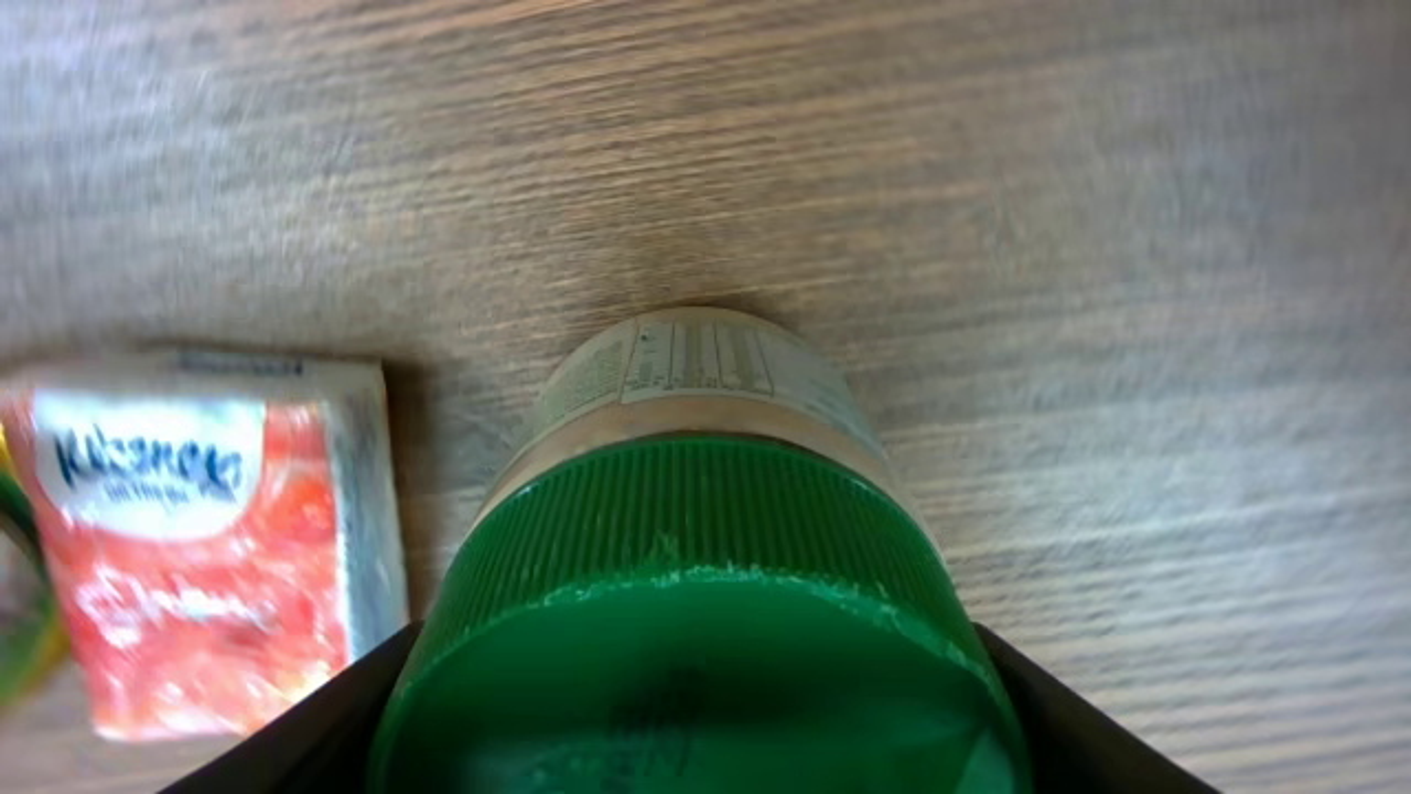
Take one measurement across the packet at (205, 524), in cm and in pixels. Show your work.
Actual size ≈ 7.4 cm
Edge pixels: (187, 351), (227, 730)
Apparent size = √((227 − 187)² + (730 − 351)²) = 381 px
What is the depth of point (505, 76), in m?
0.121
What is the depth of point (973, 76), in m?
0.122
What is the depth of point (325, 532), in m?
0.123
